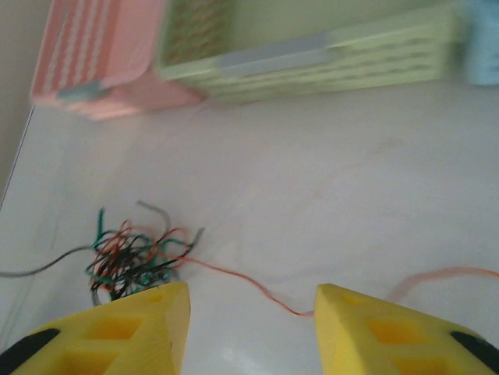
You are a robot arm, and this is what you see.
Suppose the pale green basket located at (369, 46) gets nudged to the right in the picture; would it end up more centred?
Answer: No
If the pink basket located at (94, 73) were slid sideways to the farther side edge of the photo, which edge would it reach, right or left?
Answer: Right
